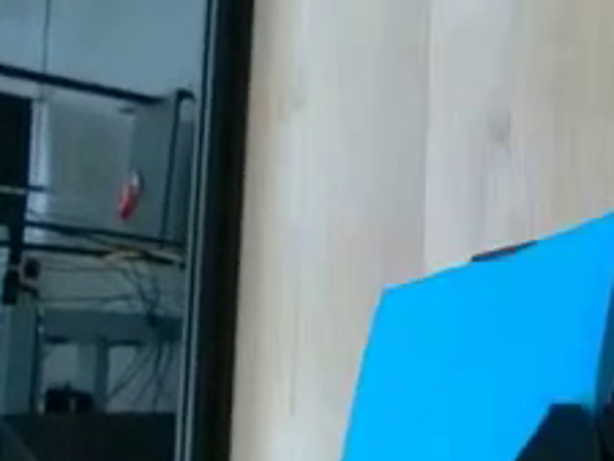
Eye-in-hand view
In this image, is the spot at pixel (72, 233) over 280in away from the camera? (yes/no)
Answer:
No.
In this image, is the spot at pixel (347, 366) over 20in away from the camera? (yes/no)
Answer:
No.
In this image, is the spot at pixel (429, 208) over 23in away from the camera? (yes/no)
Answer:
No.
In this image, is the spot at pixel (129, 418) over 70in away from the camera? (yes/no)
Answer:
Yes.
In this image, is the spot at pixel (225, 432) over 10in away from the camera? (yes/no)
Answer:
Yes.
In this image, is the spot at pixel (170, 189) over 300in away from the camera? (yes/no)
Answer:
No.
